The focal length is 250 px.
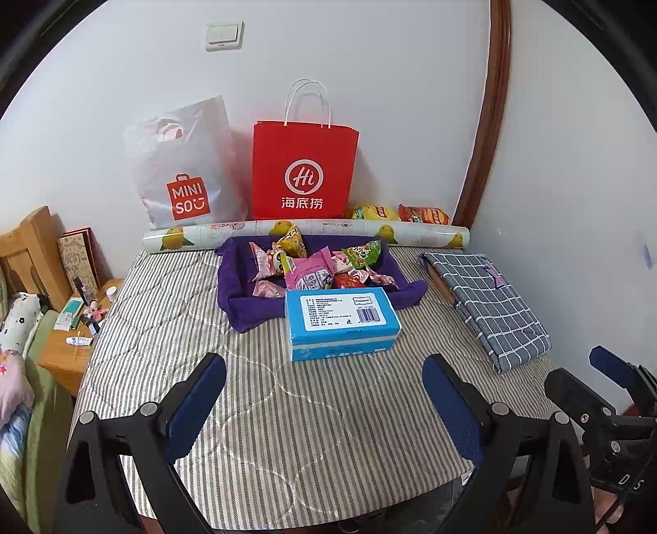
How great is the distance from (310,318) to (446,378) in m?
0.26

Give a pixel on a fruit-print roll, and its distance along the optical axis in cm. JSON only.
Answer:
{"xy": [335, 228], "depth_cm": 56.2}

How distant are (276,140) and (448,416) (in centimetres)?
53.0

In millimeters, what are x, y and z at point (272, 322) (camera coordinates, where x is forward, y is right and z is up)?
(396, -83, -59)

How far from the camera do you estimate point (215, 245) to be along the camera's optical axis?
1.689 feet

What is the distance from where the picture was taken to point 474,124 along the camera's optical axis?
0.59 m

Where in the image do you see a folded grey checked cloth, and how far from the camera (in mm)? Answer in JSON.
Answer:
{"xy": [487, 304], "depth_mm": 452}

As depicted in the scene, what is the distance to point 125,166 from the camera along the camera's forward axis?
0.47m

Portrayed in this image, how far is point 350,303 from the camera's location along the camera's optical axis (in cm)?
36.3

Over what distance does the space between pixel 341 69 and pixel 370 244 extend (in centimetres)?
45.9

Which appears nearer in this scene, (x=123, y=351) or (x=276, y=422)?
(x=276, y=422)

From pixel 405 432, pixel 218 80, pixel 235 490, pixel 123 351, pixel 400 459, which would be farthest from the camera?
pixel 218 80

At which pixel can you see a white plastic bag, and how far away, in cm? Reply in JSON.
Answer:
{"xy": [185, 169], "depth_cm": 41.5}

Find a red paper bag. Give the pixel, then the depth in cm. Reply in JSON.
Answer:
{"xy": [304, 169], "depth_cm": 50.6}

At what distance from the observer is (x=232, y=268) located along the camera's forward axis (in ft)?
1.41

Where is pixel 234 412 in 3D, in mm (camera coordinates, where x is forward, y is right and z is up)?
(271, -112, -157)

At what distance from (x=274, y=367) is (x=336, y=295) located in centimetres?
13.7

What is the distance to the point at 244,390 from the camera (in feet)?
0.98

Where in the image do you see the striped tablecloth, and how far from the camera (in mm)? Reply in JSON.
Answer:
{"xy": [308, 411], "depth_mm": 289}

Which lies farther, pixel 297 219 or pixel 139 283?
pixel 297 219

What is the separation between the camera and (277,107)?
49.8cm

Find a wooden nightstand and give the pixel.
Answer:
(70, 353)

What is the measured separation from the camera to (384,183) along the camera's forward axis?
695 mm
